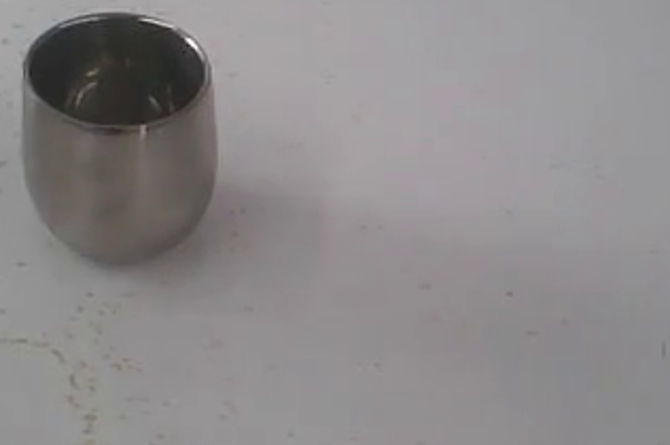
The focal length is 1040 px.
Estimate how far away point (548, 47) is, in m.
0.520
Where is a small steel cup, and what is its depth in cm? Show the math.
Pixel: (117, 102)
Opposite edges: (120, 13), (120, 263)
Size in the image = 263 − 13 = 250 px
Physical size ≈ 9.4 cm
Depth = focal length × physical size / size in the image = 1040 × 9.4 / 250 = 39.1 cm
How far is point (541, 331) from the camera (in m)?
0.404
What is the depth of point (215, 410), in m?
0.372
